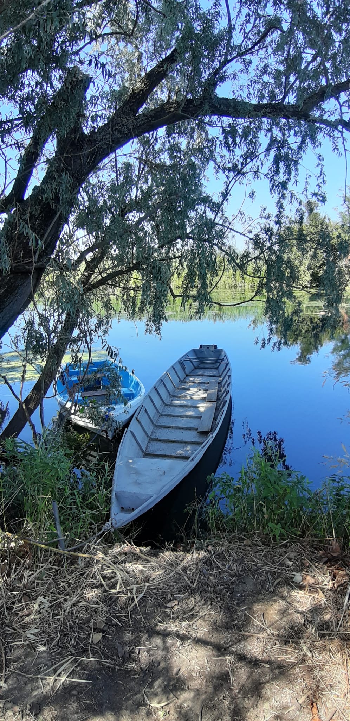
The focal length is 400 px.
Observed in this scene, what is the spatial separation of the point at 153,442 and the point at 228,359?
526cm

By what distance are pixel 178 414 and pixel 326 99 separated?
525cm

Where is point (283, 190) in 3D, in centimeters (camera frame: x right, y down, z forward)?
(140, -220, 517)

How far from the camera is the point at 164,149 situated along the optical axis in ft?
17.9

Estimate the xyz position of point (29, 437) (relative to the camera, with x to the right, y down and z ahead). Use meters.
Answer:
(-3.04, 1.61, 8.31)

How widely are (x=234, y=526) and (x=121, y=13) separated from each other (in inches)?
234

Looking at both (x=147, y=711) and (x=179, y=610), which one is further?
(x=179, y=610)

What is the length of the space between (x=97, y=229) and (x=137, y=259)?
615 millimetres

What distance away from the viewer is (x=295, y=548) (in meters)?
2.54

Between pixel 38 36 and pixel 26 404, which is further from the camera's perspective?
pixel 26 404

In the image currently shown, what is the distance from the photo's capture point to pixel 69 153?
173 inches

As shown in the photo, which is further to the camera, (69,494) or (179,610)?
(69,494)

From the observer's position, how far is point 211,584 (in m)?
2.21

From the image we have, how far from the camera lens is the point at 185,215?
4746 millimetres

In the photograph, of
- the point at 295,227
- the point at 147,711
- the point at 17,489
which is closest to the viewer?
the point at 147,711

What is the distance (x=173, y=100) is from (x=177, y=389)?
568cm

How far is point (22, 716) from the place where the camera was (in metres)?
1.54

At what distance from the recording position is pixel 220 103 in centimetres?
472

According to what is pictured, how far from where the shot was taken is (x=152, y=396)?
7727 millimetres

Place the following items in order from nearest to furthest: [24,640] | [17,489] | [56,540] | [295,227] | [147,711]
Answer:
[147,711]
[24,640]
[56,540]
[17,489]
[295,227]

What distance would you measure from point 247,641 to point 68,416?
4.36 metres

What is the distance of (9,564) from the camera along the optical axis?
2285 mm

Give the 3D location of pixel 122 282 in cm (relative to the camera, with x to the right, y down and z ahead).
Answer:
(-86, -127, 646)
